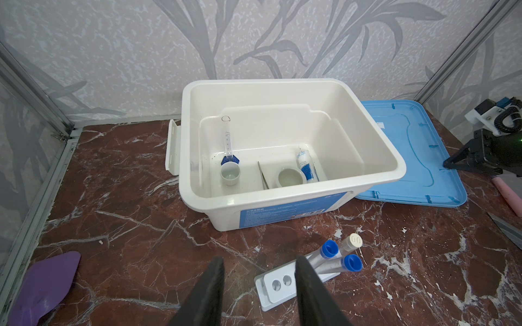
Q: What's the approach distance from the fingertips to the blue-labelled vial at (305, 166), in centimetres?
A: About 31.9 centimetres
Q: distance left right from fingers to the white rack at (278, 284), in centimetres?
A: 3.0 centimetres to the right
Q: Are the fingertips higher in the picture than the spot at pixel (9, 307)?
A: Yes
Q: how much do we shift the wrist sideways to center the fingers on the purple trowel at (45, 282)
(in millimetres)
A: 323 millimetres to the left
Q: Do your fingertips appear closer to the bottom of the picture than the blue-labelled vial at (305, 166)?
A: Yes
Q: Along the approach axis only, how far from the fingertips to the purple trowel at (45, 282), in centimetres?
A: About 11.4 centimetres
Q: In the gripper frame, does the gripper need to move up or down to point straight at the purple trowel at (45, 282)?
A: Down
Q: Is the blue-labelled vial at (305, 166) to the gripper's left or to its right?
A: Right
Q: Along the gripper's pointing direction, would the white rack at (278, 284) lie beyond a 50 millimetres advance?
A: Yes
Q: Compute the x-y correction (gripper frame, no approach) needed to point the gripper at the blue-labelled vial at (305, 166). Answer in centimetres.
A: 11.1 centimetres to the right, 11.4 centimetres down
